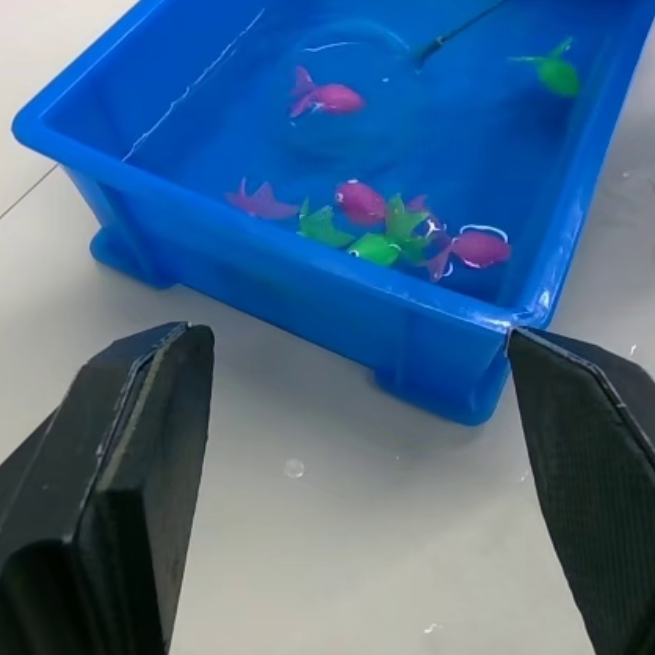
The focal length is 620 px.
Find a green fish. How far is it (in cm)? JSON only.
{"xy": [317, 224], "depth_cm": 26.3}
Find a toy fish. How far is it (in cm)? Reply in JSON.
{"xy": [480, 248], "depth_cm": 25.8}
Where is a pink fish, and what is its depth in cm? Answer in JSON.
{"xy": [334, 99], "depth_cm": 30.2}
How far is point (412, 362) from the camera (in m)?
0.215
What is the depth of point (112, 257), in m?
0.263
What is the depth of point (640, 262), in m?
0.268
